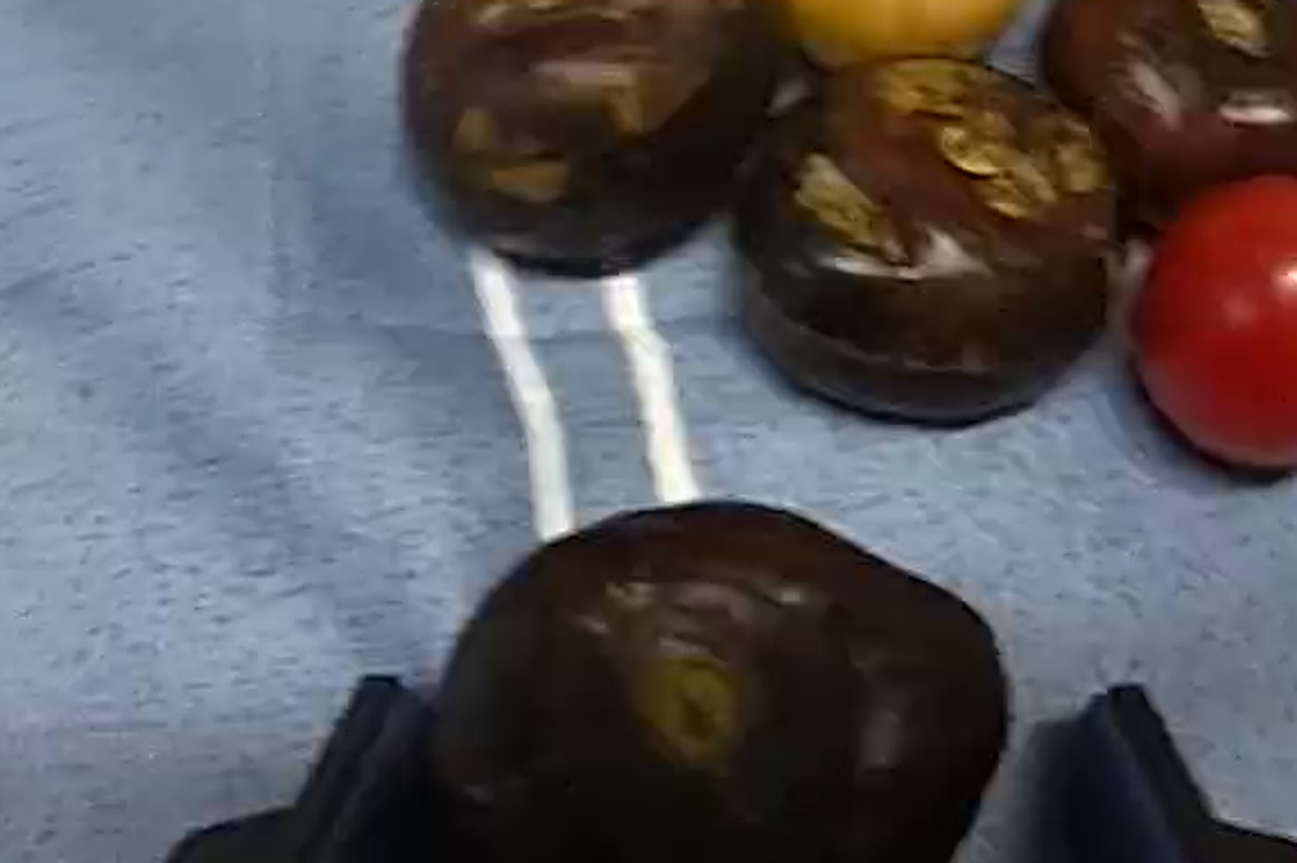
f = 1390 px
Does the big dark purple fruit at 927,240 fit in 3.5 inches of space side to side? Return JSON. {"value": true}
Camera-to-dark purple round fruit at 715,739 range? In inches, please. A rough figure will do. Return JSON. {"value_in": 4}
